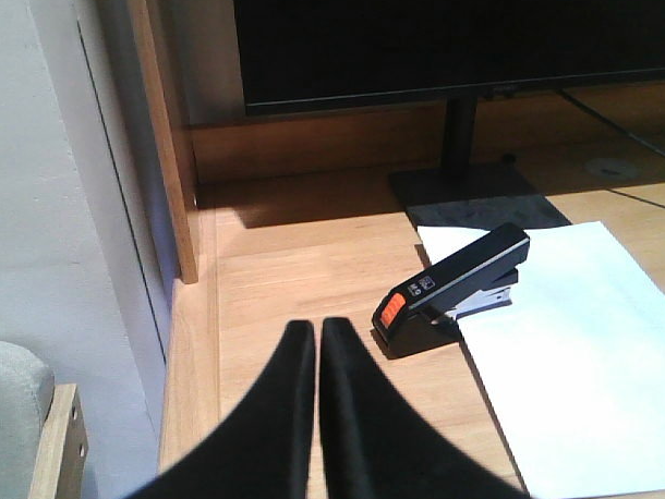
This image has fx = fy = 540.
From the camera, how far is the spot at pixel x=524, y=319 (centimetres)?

About 49.2 cm.

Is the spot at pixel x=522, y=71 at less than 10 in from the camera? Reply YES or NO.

NO.

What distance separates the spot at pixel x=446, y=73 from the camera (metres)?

About 0.536 m.

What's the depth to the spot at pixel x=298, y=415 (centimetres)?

About 7.9 cm.

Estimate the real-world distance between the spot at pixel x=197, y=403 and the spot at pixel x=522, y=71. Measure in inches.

About 17.5 in.

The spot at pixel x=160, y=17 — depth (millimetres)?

About 485 mm.

